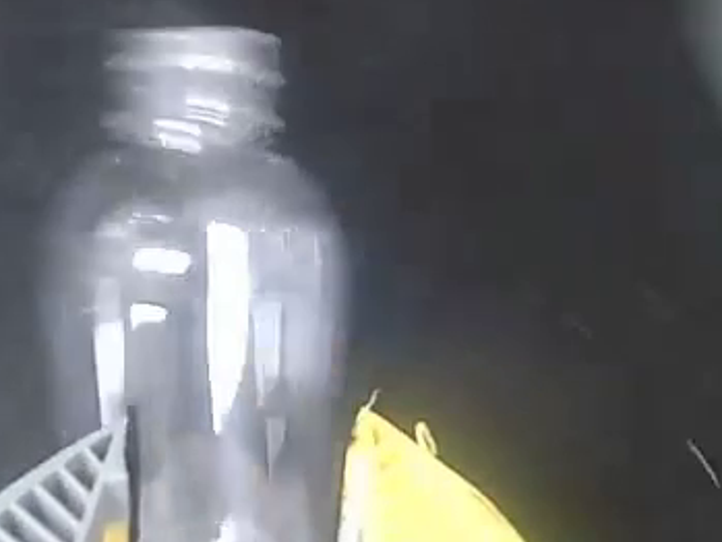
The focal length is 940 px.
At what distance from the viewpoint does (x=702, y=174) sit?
163 millimetres

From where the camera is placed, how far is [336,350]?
162 millimetres

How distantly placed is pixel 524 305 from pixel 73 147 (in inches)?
3.15

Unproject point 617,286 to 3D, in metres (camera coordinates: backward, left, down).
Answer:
(-0.167, -0.043, 0.003)

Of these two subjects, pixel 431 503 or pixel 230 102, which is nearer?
pixel 431 503

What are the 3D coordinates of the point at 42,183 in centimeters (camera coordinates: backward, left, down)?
(-14.9, 5.2, -1.4)

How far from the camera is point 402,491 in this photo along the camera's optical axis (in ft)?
0.383

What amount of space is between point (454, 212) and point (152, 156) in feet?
0.166

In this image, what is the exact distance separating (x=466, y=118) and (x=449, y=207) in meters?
0.015

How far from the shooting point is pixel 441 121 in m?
0.155

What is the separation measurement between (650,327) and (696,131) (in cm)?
3.4

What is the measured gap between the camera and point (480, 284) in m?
0.164

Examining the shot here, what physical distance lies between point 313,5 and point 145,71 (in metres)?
0.028

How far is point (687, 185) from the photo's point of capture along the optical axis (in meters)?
0.164

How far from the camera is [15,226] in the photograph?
15.1 cm

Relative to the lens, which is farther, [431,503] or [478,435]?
[478,435]

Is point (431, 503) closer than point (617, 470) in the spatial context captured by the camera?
Yes

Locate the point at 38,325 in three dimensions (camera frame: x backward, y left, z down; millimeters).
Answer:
(-156, 55, 9)

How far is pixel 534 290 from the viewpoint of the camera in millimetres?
165

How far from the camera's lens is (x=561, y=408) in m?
0.172
